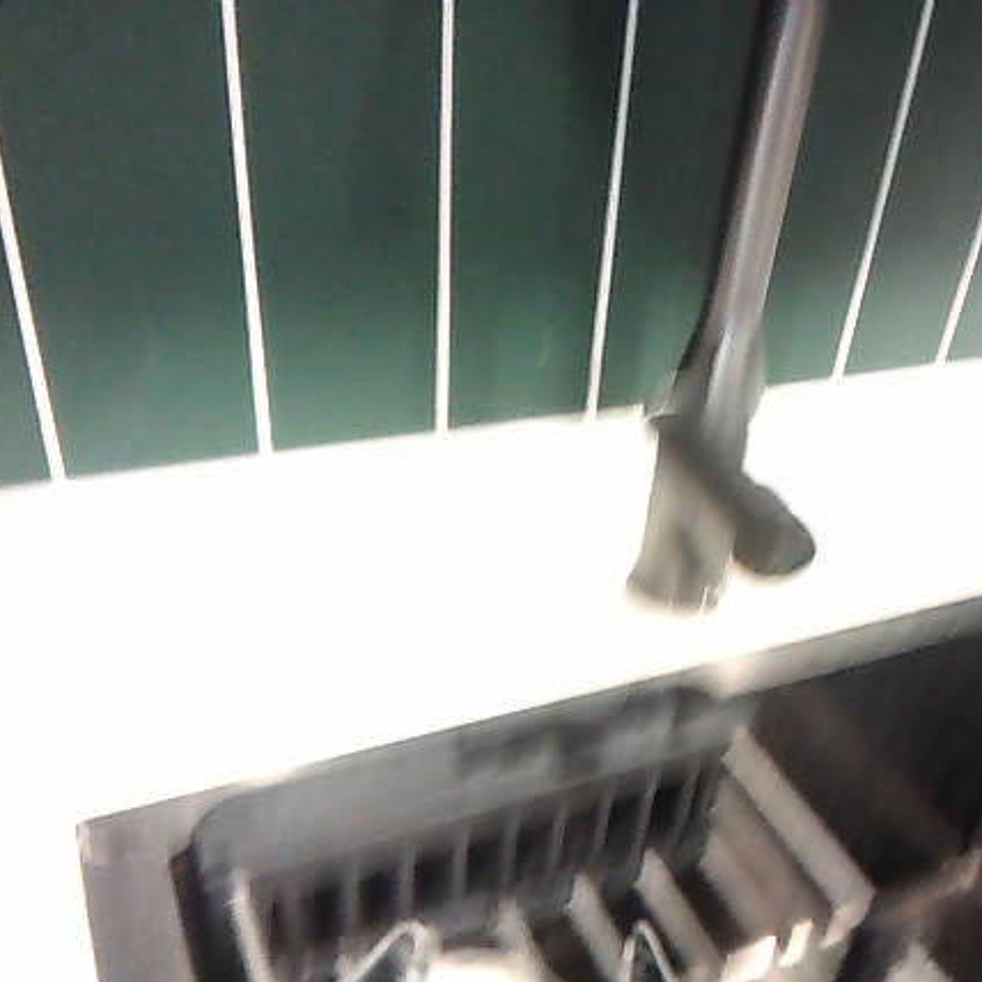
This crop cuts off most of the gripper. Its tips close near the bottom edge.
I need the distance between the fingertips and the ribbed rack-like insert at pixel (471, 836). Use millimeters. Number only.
296
